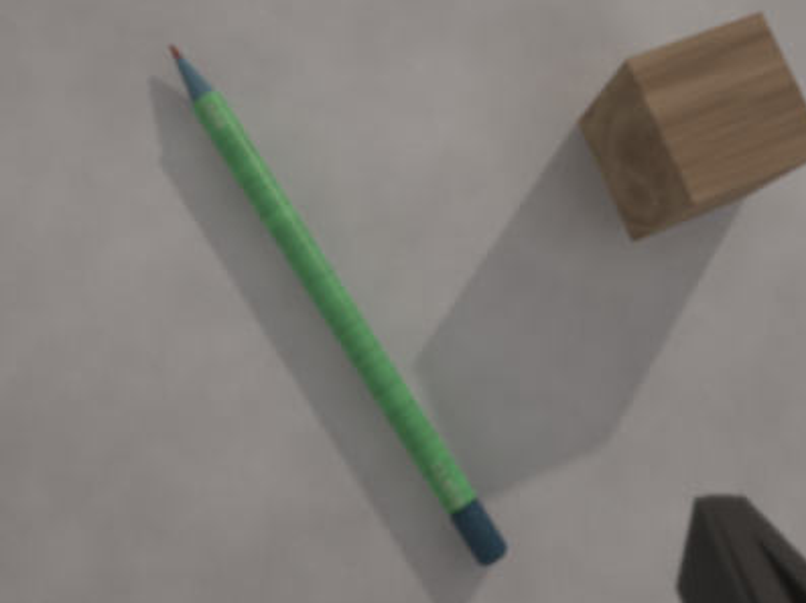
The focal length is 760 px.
The gap from the gripper tips to pixel (530, 128) is around one hundred twenty-seven millimetres.
For alignment with the cube near (699, 126), the direction of travel is right.
Distance from the fingertips to the pen near (344, 319): seventy-six millimetres.
Projected onto the approach axis, the distance from the fingertips to the cube near (699, 126) comes to eighty-five millimetres.
Laterally, pixel (214, 427) lies away from the gripper tips by thirty millimetres left.
